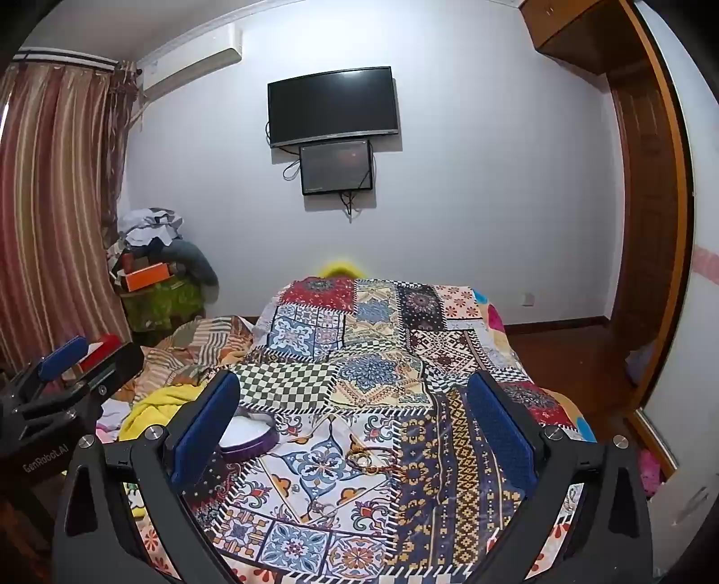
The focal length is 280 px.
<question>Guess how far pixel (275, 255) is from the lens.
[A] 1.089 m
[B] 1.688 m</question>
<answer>[B]</answer>
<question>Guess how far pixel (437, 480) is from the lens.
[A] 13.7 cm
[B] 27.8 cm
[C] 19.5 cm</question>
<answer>[B]</answer>
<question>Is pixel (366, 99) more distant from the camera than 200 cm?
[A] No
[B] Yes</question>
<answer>[A]</answer>
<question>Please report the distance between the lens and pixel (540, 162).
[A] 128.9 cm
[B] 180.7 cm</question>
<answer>[A]</answer>
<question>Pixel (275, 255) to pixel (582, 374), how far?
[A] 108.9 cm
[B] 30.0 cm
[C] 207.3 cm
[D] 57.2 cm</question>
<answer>[C]</answer>
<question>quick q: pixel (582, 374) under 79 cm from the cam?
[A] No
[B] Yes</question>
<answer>[A]</answer>
